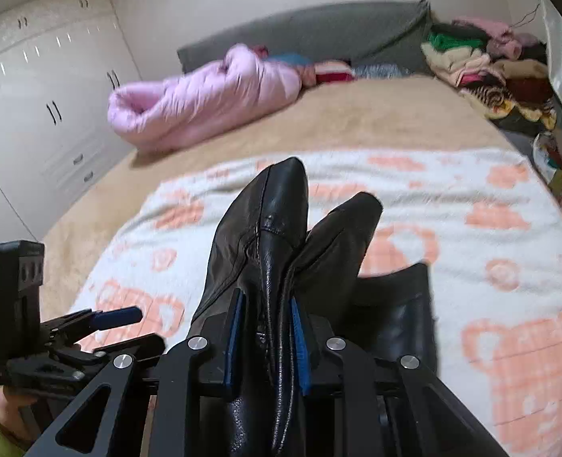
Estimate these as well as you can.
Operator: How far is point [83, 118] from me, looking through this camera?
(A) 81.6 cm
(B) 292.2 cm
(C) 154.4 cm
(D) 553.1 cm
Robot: C
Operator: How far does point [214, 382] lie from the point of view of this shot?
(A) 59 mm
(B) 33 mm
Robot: A
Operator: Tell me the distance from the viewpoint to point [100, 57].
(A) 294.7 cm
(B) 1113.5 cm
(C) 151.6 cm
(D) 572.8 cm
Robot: C
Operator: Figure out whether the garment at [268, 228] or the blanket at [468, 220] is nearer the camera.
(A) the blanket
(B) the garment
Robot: B
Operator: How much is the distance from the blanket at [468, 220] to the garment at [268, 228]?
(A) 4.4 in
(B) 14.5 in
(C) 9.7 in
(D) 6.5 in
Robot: B
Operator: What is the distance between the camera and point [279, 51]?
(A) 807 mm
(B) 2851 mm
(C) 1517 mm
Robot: C
